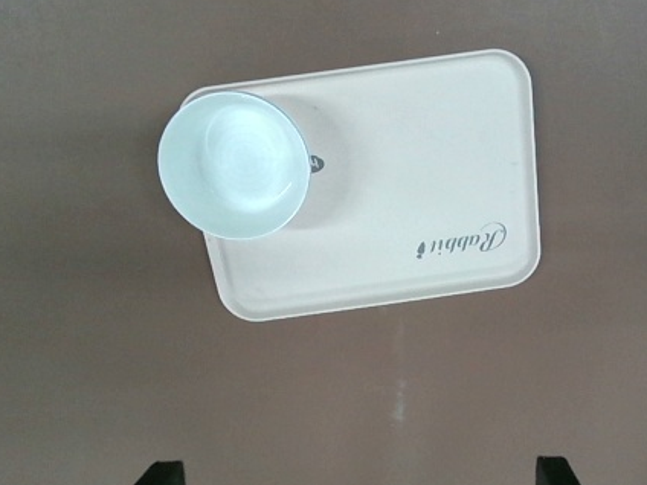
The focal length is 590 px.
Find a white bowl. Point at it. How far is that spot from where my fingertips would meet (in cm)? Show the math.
Where the fingertips would meet: at (364, 469), depth ≈ 16.4 cm
White bowl: at (235, 171), depth ≈ 51.0 cm
Forward = object depth − fingertip depth = 51.0 − 16.4 = 34.6 cm
Right of the fingertips ≈ -13.3 cm
Down from the fingertips ≈ -12.7 cm
Total distance = √(forward² + right² + down²) = √(34.6² + (-13.3)² + (-12.7)²) = 39.2 cm
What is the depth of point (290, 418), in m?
0.615
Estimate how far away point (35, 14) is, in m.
0.477
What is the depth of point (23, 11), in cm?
47.5
